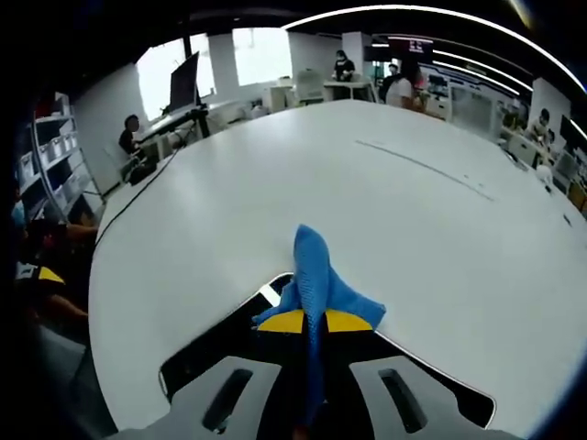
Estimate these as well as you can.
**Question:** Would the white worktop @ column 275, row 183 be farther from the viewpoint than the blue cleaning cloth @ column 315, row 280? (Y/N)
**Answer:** Y

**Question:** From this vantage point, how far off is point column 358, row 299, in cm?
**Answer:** approx. 11.4 centimeters

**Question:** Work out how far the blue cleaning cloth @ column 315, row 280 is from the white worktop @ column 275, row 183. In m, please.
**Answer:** approx. 0.184 meters

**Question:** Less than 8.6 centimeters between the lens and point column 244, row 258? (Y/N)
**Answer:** N

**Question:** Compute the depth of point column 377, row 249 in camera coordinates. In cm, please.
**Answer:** approx. 17.3 centimeters

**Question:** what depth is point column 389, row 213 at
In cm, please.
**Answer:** approx. 20.8 centimeters

